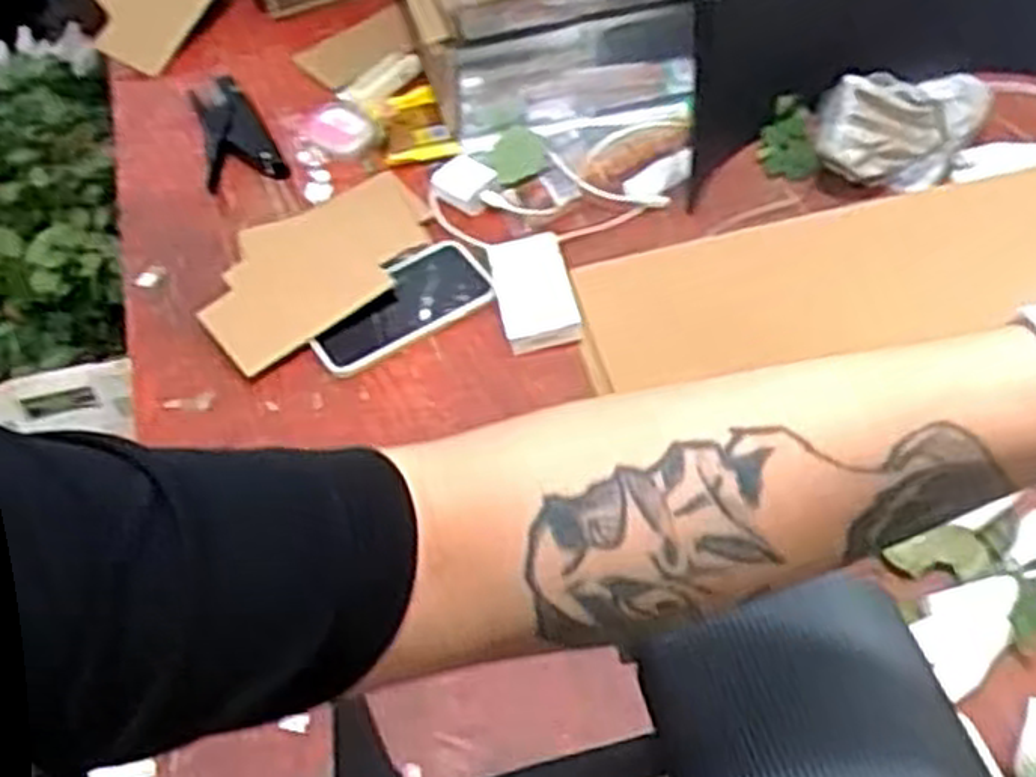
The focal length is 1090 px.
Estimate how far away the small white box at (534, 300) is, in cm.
86.1
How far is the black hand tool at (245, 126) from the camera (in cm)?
103.1
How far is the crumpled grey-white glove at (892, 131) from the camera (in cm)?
91.5
